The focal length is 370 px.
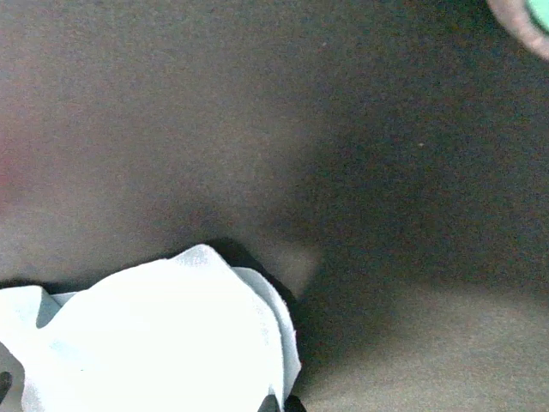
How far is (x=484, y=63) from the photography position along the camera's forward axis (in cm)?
5.4

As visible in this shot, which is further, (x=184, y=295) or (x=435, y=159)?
(x=184, y=295)

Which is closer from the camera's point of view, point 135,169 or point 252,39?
point 252,39

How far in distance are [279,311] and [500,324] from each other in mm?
47

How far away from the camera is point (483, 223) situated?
66mm

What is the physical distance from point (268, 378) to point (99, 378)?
6.8 centimetres

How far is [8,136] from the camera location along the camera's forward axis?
0.303ft

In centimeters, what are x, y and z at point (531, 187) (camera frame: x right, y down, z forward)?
(4.2, -0.3, 6.0)

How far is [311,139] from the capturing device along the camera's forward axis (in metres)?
0.07

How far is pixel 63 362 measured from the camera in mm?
130

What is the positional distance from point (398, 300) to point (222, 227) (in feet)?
0.14

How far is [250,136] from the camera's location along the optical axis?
72mm

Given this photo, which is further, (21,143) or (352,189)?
(21,143)

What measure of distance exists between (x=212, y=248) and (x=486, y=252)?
0.06m

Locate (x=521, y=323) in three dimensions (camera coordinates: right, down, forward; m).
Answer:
(0.050, 0.024, 0.074)

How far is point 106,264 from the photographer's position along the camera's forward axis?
0.349ft

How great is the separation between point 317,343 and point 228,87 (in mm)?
66

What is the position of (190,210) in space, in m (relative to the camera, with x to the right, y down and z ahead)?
(-0.019, 0.001, 0.086)

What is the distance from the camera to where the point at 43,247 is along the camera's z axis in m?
0.11

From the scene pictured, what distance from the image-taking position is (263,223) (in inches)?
3.19

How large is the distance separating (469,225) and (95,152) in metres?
0.08
